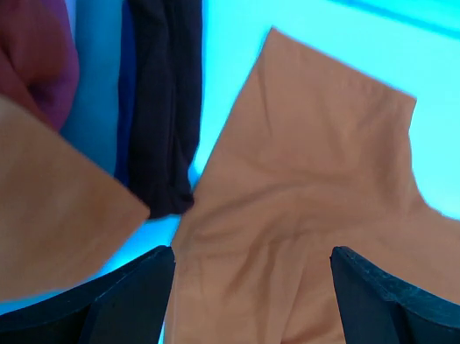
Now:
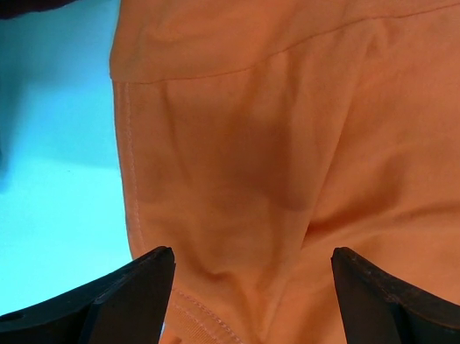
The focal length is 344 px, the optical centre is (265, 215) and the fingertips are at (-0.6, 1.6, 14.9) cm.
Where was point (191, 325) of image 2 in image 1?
out of view
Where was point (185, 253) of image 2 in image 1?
out of view
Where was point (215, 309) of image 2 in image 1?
out of view
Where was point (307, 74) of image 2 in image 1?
[278, 257]
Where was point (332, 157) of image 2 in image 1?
[294, 298]
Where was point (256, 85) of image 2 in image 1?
[251, 261]
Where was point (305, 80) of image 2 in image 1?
[277, 260]
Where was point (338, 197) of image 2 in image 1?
[299, 323]
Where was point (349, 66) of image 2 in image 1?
[301, 253]
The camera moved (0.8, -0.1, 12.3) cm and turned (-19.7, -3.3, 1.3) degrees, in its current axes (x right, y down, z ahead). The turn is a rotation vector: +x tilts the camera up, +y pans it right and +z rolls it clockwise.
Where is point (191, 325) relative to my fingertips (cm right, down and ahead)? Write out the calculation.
Match in image 1: out of view, so can't triangulate
Depth by eye ≈ 19.1 cm
Right of the camera = (x - centre x) × depth / focal length = (191 - 265) × 19.1 / 344 = -4.1 cm
Down from the camera = (y - centre y) × depth / focal length = (325 - 215) × 19.1 / 344 = 6.1 cm
From the fingertips = (right, down, depth) - fingertips = (-4.1, 6.1, 19.1) - (-0.6, 1.6, 14.9) = (-3.5, 4.5, 4.2) cm
If I closed now, would that point be between the fingertips? no
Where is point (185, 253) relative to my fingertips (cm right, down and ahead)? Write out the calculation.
Match in image 1: out of view, so can't triangulate
Depth by eye ≈ 18.4 cm
Right of the camera = (x - centre x) × depth / focal length = (185 - 265) × 18.4 / 344 = -4.3 cm
Down from the camera = (y - centre y) × depth / focal length = (253 - 215) × 18.4 / 344 = 2.0 cm
From the fingertips = (right, down, depth) - fingertips = (-4.3, 2.0, 18.4) - (-0.6, 1.6, 14.9) = (-3.7, 0.4, 3.5) cm
If I closed now, would that point be between the fingertips? no
